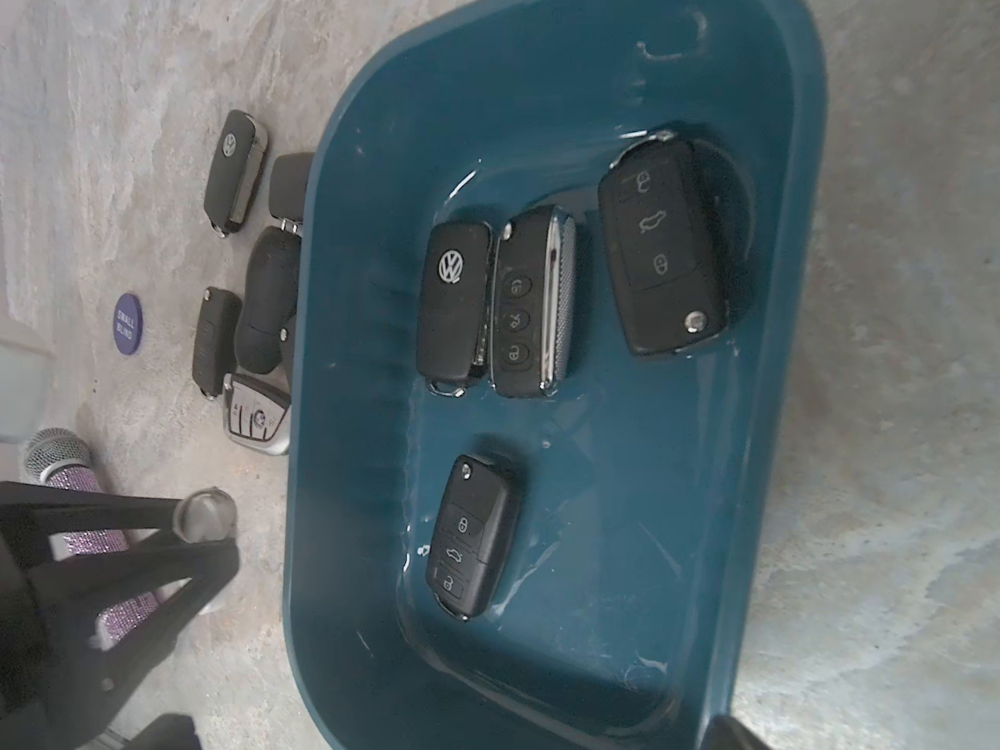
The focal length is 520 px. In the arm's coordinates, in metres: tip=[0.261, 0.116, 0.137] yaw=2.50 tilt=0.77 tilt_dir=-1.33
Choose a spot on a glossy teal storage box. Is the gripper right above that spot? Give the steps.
Glossy teal storage box: pixel (523, 719)
Going straight down, the gripper lands at: (646, 585)
Gap right in the picture: about -0.047 m
Gap up in the picture: about -0.060 m
Picture right, in the arm's axes = (cos(yaw), sin(yaw)) = (cos(2.50), sin(2.50)) = (-0.801, 0.598)
Picture up, in the arm's axes = (-sin(yaw), cos(yaw)) = (-0.598, -0.801)
Move = gap right * picture right + gap up * picture up = -0.047 * (-0.801, 0.598) + (-0.060) * (-0.598, -0.801) = (0.074, 0.020) m
New position = tip + move = (0.261, 0.116) + (0.074, 0.020) = (0.335, 0.136) m
Length of the move = sqrt(0.074^2 + 0.020^2) = 0.077 m
Lined up (within 0.02 m)? 0.077 >= 0.02, so no
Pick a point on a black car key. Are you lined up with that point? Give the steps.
Black car key: pixel (472, 530)
Going straight down, the gripper lands at: (646, 585)
Gap right in the picture: about -0.067 m
Gap up in the picture: about 0.014 m
Picture right, in the arm's axes = (cos(yaw), sin(yaw)) = (cos(2.50), sin(2.50)) = (-0.801, 0.598)
Picture up, in the arm's axes = (-sin(yaw), cos(yaw)) = (-0.598, -0.801)
Move = gap right * picture right + gap up * picture up = -0.067 * (-0.801, 0.598) + 0.014 * (-0.598, -0.801) = (0.045, -0.051) m
New position = tip + move = (0.261, 0.116) + (0.045, -0.051) = (0.306, 0.065) m
Length of the move = sqrt(0.045^2 + (-0.051)^2) = 0.068 m
Lined up (within 0.02 m)? 0.068 >= 0.02, so no
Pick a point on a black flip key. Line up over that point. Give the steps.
Black flip key: pixel (457, 263)
Going straight down, the gripper lands at: (646, 585)
Gap right in the picture: about -0.071 m
Gap up in the picture: about 0.119 m
Picture right, in the arm's axes = (cos(yaw), sin(yaw)) = (cos(2.50), sin(2.50)) = (-0.801, 0.598)
Picture up, in the arm's axes = (-sin(yaw), cos(yaw)) = (-0.598, -0.801)
Move = gap right * picture right + gap up * picture up = -0.071 * (-0.801, 0.598) + 0.119 * (-0.598, -0.801) = (-0.014, -0.138) m
New position = tip + move = (0.261, 0.116) + (-0.014, -0.138) = (0.247, -0.022) m
Length of the move = sqrt((-0.014)^2 + (-0.138)^2) = 0.139 m
Already lined up (within 0.02 m)? 0.139 >= 0.02, so no
